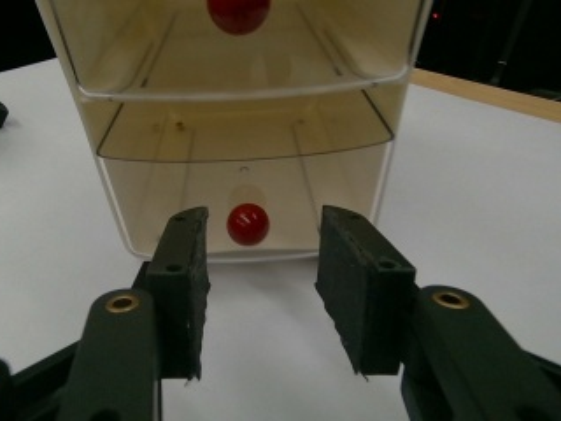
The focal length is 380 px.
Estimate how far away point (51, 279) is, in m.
0.213
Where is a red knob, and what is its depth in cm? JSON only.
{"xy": [249, 225], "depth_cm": 15.2}
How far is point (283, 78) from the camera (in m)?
0.137
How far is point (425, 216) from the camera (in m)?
0.237
